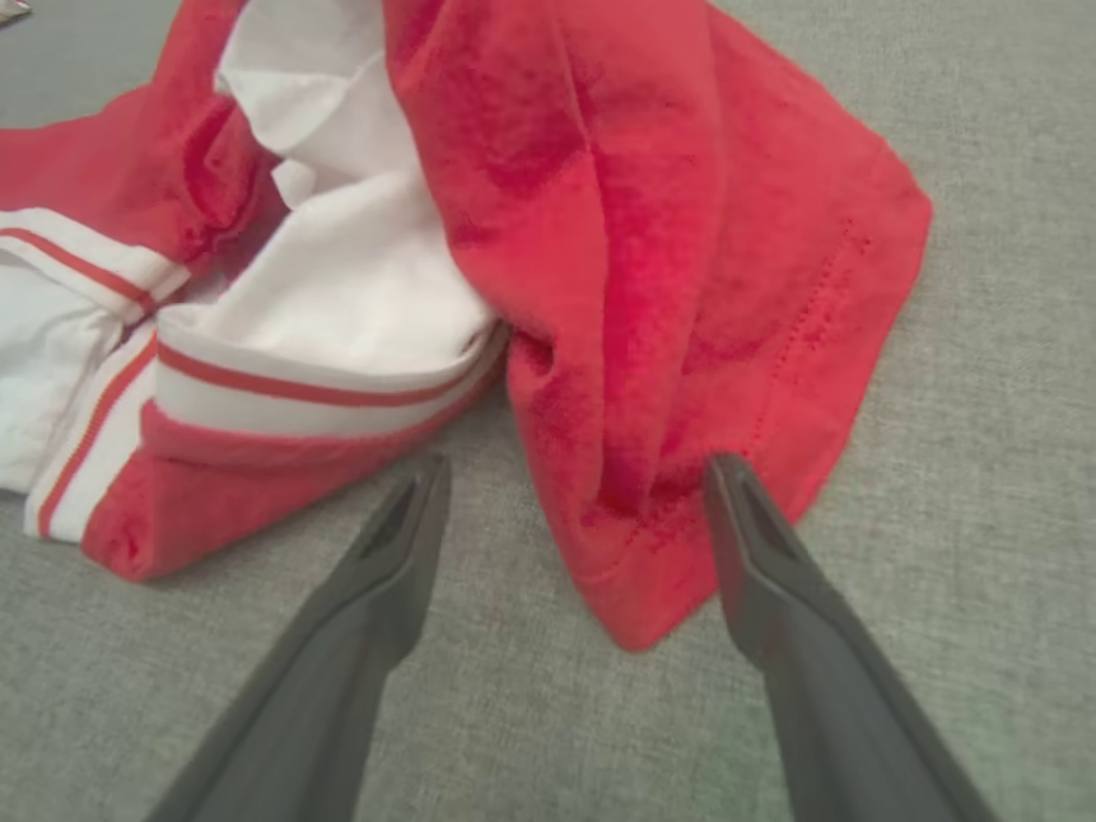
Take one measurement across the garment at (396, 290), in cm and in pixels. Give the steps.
Real span ≈ 18.6 cm
Opposite edges: (43, 535), (758, 40)
Span in the image = √((758 - 43)² + (535 - 40)²) = 870 px
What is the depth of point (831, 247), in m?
0.128
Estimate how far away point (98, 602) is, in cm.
12.4
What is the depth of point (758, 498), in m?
0.093
